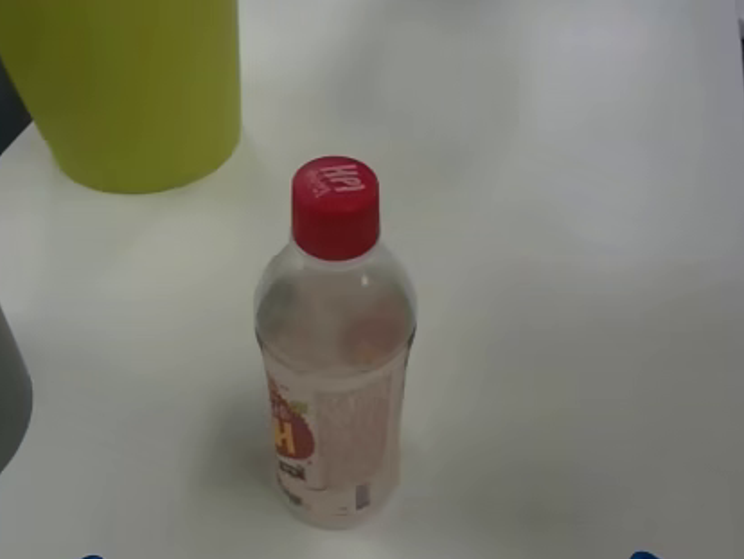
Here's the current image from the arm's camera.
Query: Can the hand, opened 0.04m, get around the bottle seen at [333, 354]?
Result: No
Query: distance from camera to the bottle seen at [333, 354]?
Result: Estimated at 273mm.
